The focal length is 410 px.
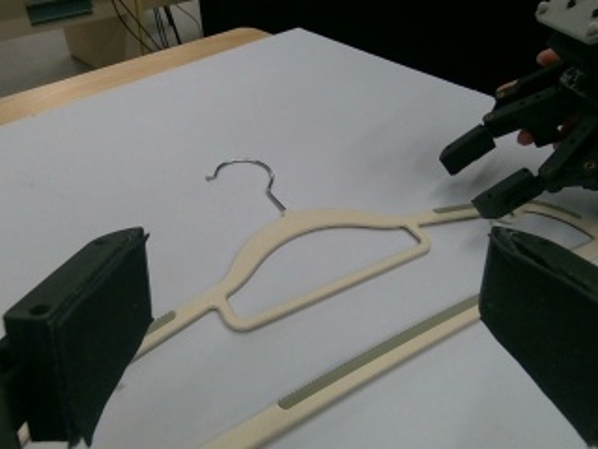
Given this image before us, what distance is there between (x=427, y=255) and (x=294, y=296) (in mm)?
101

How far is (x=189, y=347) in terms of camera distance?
212 mm

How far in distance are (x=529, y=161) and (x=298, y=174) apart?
0.221m

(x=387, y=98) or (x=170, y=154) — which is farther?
(x=387, y=98)

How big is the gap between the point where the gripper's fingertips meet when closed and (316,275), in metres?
0.147

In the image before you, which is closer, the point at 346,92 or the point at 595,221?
the point at 595,221

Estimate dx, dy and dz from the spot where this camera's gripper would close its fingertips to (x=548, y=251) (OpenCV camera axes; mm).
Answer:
(47, -2, -32)

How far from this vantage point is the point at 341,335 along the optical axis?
8.99 inches

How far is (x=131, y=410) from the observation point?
18.4 centimetres

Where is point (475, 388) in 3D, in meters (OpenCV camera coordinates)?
(0.091, 0.085, 0.216)

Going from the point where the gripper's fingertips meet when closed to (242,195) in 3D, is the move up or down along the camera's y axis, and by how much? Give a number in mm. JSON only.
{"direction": "up", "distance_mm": 30}

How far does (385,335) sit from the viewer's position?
232 mm

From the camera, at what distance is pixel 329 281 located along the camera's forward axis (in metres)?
0.257

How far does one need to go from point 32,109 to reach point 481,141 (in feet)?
1.398

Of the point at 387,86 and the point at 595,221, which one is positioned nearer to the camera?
the point at 595,221

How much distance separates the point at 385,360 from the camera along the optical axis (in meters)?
0.219

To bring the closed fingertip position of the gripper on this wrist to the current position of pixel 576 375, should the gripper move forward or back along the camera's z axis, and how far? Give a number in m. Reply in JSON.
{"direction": "back", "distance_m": 0.041}

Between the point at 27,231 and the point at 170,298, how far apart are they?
114 millimetres

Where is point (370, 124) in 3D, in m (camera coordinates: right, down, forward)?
(0.071, -0.100, 0.410)

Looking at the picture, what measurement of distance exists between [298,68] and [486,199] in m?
0.303

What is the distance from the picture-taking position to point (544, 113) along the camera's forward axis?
0.299m

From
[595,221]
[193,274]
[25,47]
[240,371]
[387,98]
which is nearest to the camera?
[240,371]

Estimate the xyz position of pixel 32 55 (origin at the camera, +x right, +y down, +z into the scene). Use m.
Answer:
(-1.237, -0.786, 1.792)

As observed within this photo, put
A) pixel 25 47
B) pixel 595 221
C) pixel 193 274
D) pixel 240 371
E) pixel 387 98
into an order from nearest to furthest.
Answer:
pixel 240 371, pixel 193 274, pixel 595 221, pixel 387 98, pixel 25 47

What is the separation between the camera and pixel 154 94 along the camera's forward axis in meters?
0.407

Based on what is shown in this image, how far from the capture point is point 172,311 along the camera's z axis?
22.4 cm

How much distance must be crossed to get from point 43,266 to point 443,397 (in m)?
0.239
